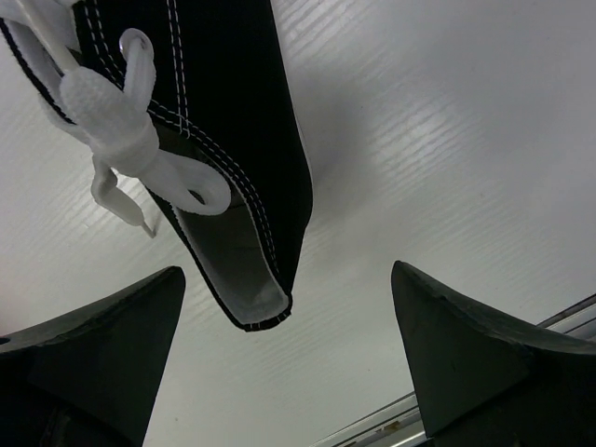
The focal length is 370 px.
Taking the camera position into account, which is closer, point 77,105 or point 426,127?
point 77,105

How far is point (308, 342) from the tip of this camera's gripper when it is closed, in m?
0.096

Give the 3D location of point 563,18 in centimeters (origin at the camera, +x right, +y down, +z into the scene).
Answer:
(11.8, -9.3, 16.3)

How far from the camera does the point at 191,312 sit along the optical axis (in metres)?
0.221

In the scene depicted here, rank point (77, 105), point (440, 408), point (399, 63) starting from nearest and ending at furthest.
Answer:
point (77, 105) < point (440, 408) < point (399, 63)

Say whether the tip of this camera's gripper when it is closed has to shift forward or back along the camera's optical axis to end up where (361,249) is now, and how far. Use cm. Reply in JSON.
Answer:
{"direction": "forward", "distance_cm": 5.6}

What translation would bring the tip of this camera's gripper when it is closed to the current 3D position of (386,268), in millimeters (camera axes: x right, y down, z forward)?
(54, 5, 60)

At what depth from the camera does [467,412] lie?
8.3cm

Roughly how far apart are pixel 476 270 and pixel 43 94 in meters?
0.211

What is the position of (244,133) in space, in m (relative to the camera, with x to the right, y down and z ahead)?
(-0.018, -0.031, 0.123)

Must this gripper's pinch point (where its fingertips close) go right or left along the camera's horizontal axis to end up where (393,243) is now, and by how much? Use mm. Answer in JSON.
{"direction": "right", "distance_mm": 57}

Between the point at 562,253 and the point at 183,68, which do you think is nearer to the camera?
the point at 183,68

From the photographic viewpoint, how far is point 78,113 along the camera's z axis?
7.5cm

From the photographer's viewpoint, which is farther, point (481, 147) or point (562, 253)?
point (562, 253)

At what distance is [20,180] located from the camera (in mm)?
192

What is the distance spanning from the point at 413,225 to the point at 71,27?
170 mm

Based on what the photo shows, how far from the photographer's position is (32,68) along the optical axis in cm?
7.4

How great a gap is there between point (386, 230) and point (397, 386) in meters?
0.113

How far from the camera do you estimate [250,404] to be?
0.249 meters

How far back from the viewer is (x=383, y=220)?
0.651 feet

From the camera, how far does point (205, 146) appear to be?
11.4 cm

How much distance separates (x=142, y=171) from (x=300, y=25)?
112mm

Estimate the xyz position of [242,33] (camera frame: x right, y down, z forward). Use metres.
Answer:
(-0.018, -0.061, 0.116)

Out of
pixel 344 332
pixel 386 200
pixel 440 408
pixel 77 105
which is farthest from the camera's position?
pixel 344 332

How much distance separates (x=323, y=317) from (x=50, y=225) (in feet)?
0.535

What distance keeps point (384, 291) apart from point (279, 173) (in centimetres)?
11.2

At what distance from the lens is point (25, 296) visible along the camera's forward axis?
21.8 cm
